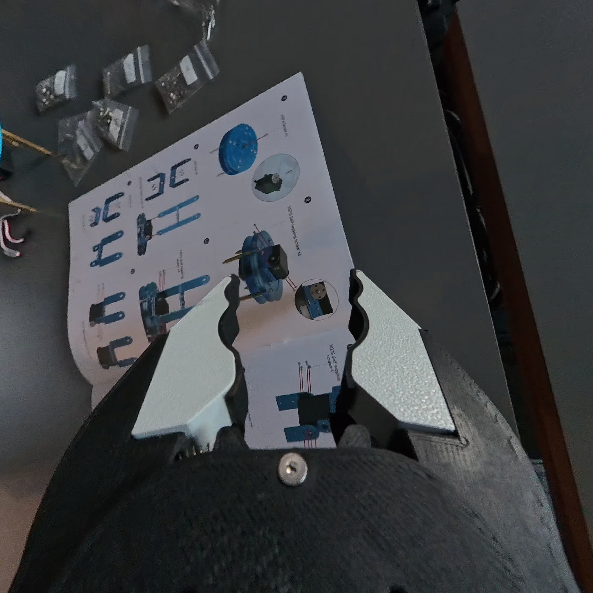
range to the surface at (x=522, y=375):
14.9 centimetres
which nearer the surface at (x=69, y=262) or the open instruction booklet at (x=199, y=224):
the open instruction booklet at (x=199, y=224)
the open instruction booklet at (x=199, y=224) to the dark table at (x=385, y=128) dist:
16.1 centimetres
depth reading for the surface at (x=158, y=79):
24.3 centimetres
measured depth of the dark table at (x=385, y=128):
17.7 centimetres
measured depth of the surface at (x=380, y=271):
17.4 centimetres
